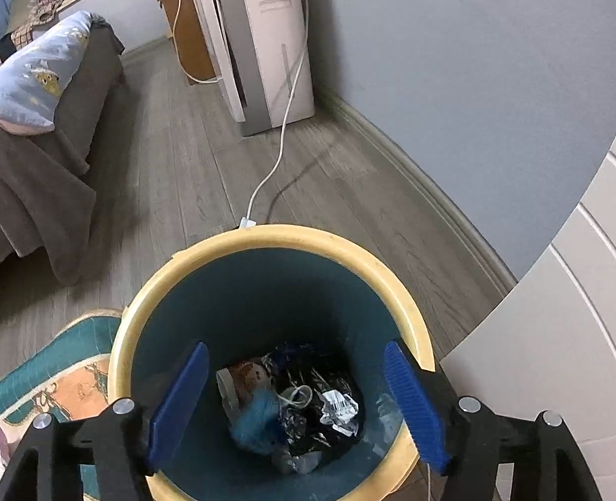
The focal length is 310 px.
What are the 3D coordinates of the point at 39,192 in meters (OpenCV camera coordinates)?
(-0.611, -0.147, 0.489)

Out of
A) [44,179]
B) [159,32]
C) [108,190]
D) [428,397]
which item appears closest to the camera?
[428,397]

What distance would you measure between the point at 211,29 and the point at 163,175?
43.3cm

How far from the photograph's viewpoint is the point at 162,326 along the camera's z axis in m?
0.257

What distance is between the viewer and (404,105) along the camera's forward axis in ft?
1.791

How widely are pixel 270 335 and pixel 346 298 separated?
0.142m

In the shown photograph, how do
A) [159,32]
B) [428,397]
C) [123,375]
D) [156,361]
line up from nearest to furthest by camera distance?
[428,397] < [123,375] < [156,361] < [159,32]

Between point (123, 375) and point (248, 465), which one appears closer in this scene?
point (123, 375)

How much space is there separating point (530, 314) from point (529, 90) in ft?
0.902

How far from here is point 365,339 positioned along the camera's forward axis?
0.309 metres

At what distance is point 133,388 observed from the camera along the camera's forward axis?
208 millimetres

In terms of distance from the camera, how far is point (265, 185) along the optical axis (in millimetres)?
712

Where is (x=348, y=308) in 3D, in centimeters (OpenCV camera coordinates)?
(4.1, 5.8, 30.2)

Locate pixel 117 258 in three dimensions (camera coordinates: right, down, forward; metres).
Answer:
(-0.456, 0.013, 0.632)

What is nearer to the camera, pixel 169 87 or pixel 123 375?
pixel 123 375

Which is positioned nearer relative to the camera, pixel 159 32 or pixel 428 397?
pixel 428 397

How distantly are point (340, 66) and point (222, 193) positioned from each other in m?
0.454

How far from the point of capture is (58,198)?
22.09 inches

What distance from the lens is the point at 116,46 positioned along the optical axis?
55.51 inches

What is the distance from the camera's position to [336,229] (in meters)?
0.613

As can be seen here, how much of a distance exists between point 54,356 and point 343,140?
78.7 centimetres

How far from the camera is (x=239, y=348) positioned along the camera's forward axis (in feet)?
1.243

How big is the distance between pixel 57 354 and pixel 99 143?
3.745ft
